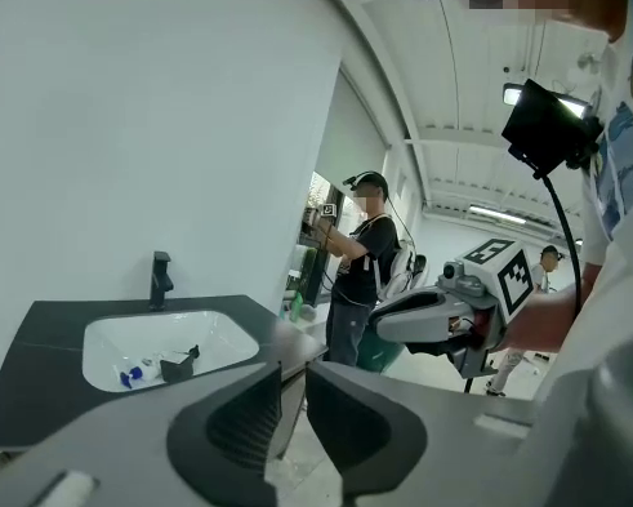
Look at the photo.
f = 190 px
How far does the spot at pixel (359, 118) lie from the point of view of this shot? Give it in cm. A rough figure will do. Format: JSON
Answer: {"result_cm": 168}
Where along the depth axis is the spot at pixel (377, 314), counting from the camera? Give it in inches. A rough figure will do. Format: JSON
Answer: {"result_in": 9}
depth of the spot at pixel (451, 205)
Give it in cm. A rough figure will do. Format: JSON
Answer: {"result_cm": 393}
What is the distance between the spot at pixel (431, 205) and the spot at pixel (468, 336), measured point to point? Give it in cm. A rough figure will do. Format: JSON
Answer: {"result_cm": 479}
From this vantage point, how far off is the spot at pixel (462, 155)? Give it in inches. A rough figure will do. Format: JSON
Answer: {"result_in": 96}
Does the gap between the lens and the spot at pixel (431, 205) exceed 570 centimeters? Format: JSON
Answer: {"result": false}
